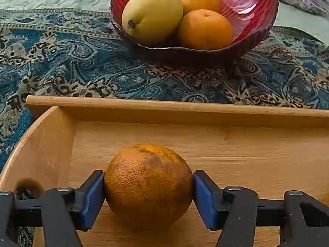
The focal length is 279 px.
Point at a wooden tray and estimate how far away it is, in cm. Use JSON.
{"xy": [201, 110], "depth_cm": 22.9}
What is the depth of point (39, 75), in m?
0.273
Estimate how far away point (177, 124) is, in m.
0.231
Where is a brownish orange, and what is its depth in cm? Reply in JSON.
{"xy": [149, 185], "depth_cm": 13.0}
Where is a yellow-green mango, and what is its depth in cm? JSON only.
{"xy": [152, 15], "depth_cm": 29.8}
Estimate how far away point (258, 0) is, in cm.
33.6
